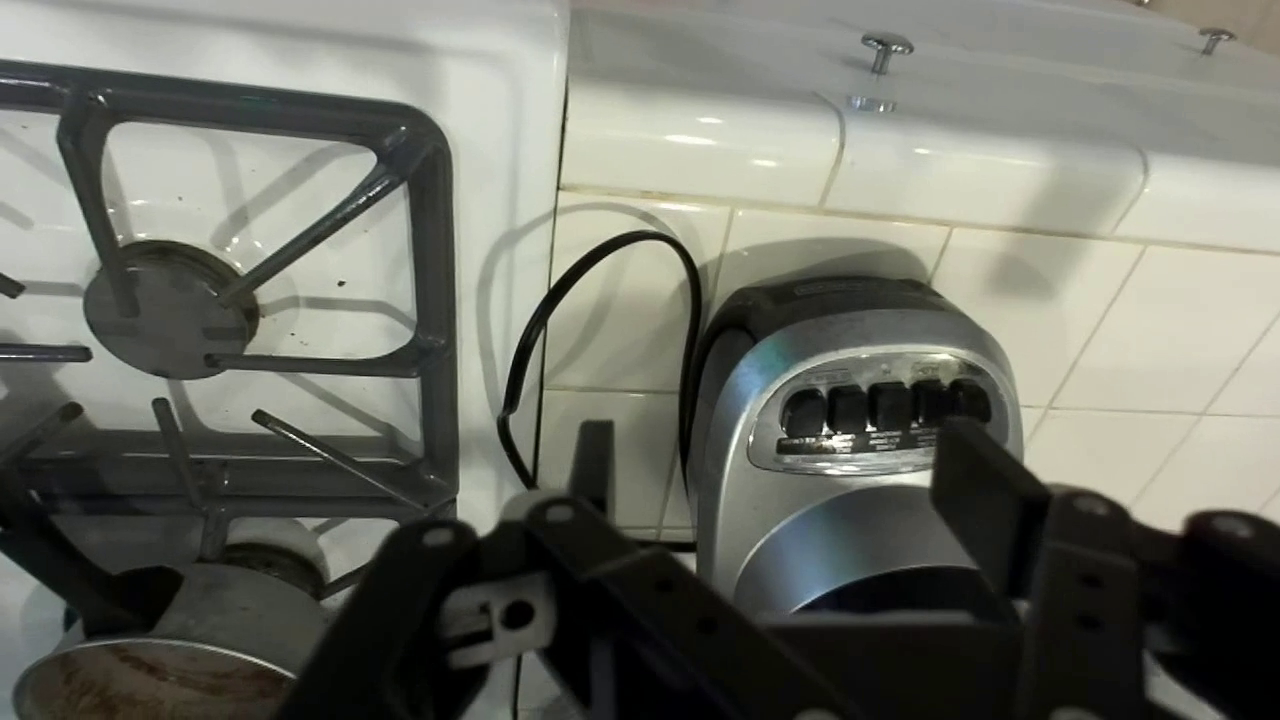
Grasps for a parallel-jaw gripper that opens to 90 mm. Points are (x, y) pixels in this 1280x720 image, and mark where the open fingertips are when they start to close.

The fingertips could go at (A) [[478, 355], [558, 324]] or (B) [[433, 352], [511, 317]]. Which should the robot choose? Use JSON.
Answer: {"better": "A", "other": "finger_hits_object"}

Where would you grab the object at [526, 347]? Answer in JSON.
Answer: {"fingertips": [[491, 270], [557, 357]]}

